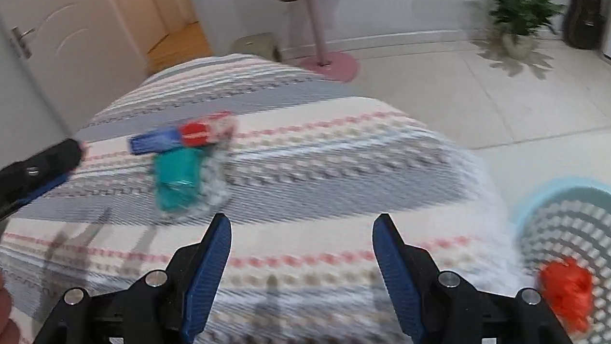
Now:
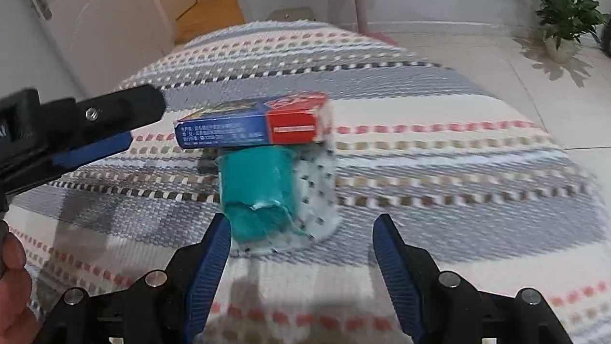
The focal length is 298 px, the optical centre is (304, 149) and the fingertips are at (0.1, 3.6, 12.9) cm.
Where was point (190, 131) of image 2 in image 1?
[138, 143]
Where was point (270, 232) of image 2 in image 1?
[185, 204]
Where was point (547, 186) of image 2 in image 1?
[400, 159]
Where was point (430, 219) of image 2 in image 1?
[294, 190]
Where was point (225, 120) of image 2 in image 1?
[157, 134]
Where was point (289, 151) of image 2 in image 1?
[195, 150]
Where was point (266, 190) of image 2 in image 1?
[179, 176]
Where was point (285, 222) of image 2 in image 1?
[193, 196]
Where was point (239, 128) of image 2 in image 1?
[164, 138]
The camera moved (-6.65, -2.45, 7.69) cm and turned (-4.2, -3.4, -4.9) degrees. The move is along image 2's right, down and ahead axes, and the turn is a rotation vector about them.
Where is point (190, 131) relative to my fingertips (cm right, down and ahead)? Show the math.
In image 1: (138, 143)
Lens distortion: too large to triangulate
Depth by eye ≈ 16.7 cm
Right of the camera ≈ -6.7 cm
Down from the camera ≈ -1.0 cm
Offset = (right, down, depth) - fingertips = (-6.7, -1.0, 16.7) - (0.1, 3.6, 12.9) = (-6.8, -4.6, 3.8) cm
Between the fingers? no
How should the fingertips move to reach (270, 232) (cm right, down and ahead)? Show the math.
In image 1: (185, 204)
Lens distortion: too large to triangulate
Depth by eye ≈ 14.6 cm
Right of the camera = (x - centre x) * depth / focal length = (270 - 304) * 14.6 / 298 = -1.7 cm
Down from the camera = (y - centre y) * depth / focal length = (232 - 149) * 14.6 / 298 = 4.1 cm
Offset = (right, down, depth) - fingertips = (-1.7, 4.1, 14.6) - (0.1, 3.6, 12.9) = (-1.8, 0.5, 1.7) cm
Between the fingers? maybe
